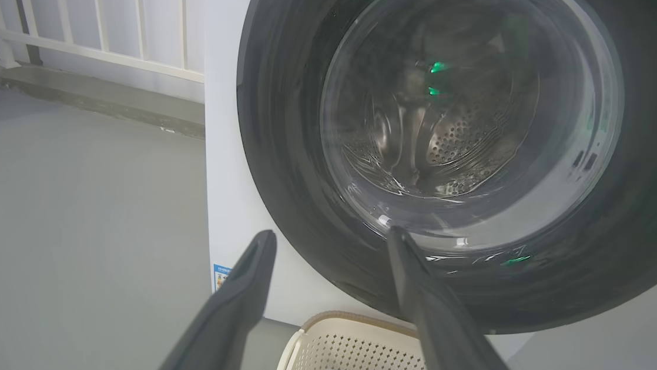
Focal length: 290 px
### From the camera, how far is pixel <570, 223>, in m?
0.329 metres

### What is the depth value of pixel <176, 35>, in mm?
1056 millimetres

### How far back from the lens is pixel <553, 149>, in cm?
33.7 centimetres

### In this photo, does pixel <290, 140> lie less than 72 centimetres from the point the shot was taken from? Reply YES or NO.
YES

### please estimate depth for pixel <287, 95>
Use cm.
32.6 centimetres

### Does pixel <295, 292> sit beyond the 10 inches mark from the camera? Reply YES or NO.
YES

